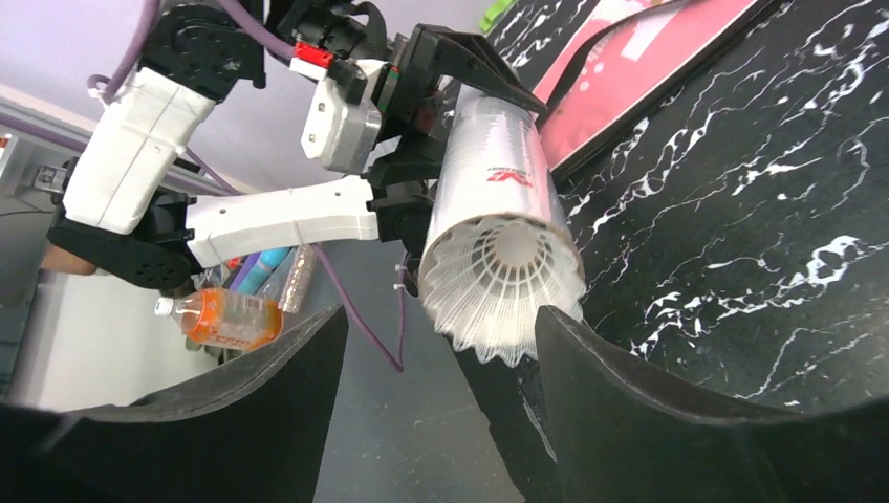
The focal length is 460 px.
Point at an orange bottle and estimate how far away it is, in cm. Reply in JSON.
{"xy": [230, 320], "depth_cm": 77.2}
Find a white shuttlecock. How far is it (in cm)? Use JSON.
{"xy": [504, 269], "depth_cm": 19.9}
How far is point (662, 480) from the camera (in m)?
0.063
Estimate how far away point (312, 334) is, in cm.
11.3
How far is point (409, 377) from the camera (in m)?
0.592
